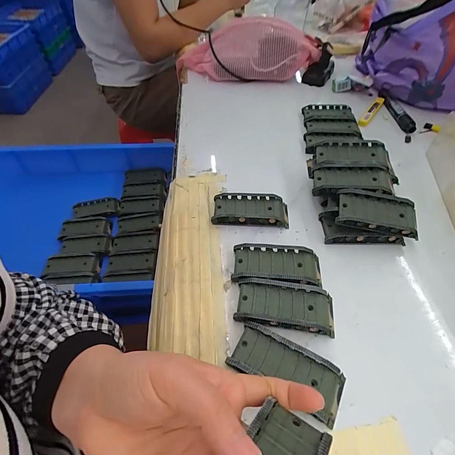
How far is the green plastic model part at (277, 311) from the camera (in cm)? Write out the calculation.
Edges: (239, 297), (333, 313)
True size ~ 9.8 cm
Apparent size = sqrt((333 - 239)**2 + (313 - 297)**2) = 95 px
Focal length ~ 280 px
Depth = focal length * true size / apparent size = 280 * 9.8 / 95 = 28.9 cm
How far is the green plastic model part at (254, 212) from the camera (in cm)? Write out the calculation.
Edges: (214, 208), (287, 212)
True size ~ 9.7 cm
Apparent size = sqrt((287 - 214)**2 + (212 - 208)**2) = 73 px
Depth = focal length * true size / apparent size = 280 * 9.7 / 73 = 37.2 cm
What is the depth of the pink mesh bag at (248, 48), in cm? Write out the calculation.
Edges: (180, 56), (320, 55)
True size ~ 30.6 cm
Apparent size = sqrt((320 - 180)**2 + (56 - 55)**2) = 140 px
Depth = focal length * true size / apparent size = 280 * 30.6 / 140 = 61.2 cm
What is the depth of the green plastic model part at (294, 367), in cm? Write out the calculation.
Edges: (240, 338), (340, 401)
True size ~ 10.4 cm
Apparent size = sqrt((340 - 240)**2 + (401 - 338)**2) = 118 px
Depth = focal length * true size / apparent size = 280 * 10.4 / 118 = 24.7 cm
